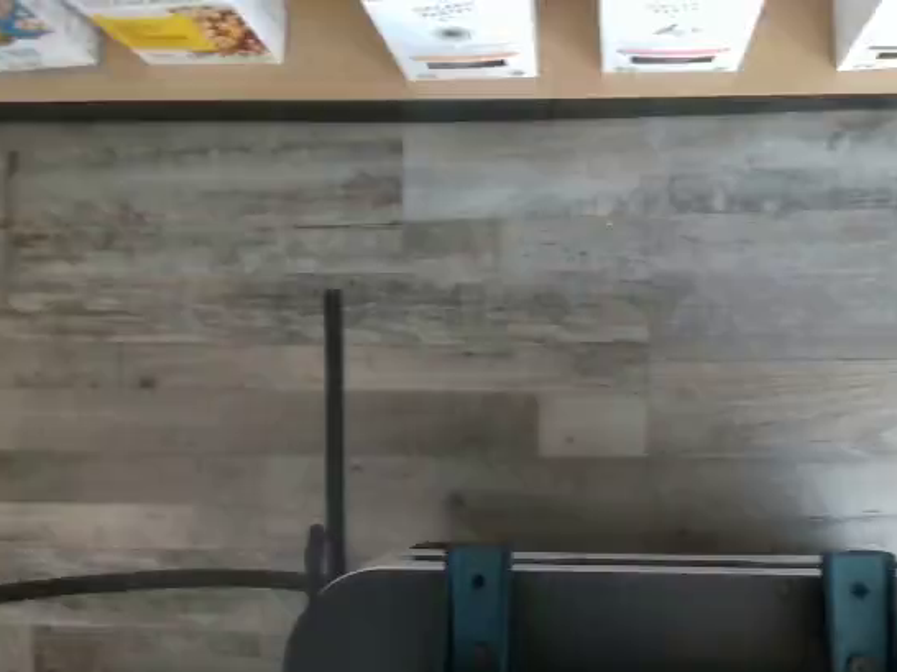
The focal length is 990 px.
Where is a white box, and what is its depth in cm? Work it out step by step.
Position in the image: (439, 40)
Opposite edges: (385, 40), (534, 40)
Size in the image = 534 − 385 = 149 px
Actual size ≈ 12.3 cm
Distance = focal length × actual size / size in the image = 990 × 12.3 / 149 = 81.7 cm
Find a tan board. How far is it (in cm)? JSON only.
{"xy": [337, 58], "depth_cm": 92.7}
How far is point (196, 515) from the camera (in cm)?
101.8
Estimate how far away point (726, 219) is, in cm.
95.5
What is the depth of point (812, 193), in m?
0.946
